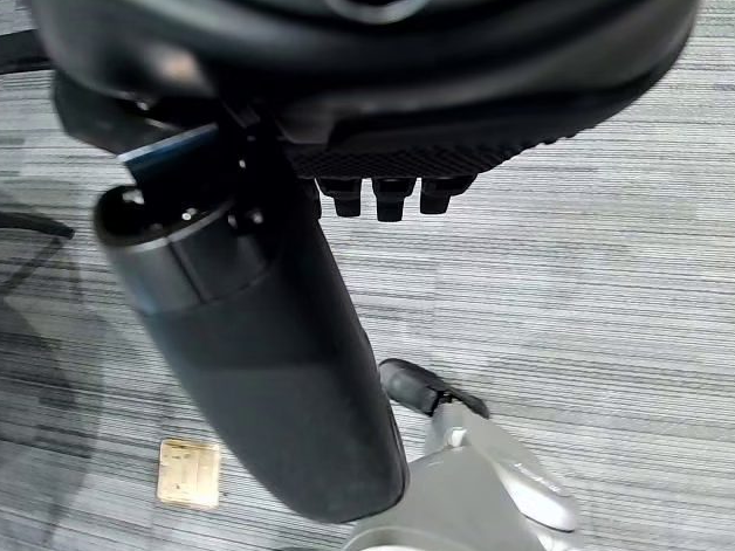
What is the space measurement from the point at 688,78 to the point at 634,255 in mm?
317

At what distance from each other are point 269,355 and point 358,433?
0.103ft

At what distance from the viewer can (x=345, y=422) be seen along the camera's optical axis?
76 millimetres

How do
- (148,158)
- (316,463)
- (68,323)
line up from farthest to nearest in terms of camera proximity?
(68,323), (316,463), (148,158)

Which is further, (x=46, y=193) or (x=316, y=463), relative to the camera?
(x=46, y=193)

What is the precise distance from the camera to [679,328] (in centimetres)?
56.2

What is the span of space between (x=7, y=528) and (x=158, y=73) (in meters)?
1.124

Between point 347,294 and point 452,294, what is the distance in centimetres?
56.8

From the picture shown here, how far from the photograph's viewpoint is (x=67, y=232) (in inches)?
29.83

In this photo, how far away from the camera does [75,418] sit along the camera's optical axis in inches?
27.62

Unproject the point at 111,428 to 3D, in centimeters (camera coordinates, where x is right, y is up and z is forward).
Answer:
(-50.6, -30.4, 68.7)

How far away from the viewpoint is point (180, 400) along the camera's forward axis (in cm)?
67.3

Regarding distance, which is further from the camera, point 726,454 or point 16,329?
point 16,329

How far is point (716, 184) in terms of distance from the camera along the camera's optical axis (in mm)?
574

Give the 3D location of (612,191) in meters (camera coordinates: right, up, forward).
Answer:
(0.413, 0.142, 0.601)

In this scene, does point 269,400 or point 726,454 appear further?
point 726,454

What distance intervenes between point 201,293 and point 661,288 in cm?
72.3

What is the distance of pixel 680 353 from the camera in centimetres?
55.7

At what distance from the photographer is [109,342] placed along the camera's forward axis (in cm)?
71.1

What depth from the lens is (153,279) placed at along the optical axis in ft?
0.173

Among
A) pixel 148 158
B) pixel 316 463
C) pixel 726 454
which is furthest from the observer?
pixel 726 454

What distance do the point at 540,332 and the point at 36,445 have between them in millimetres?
1013

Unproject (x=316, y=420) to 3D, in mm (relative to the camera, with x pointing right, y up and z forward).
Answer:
(-11, -30, 72)
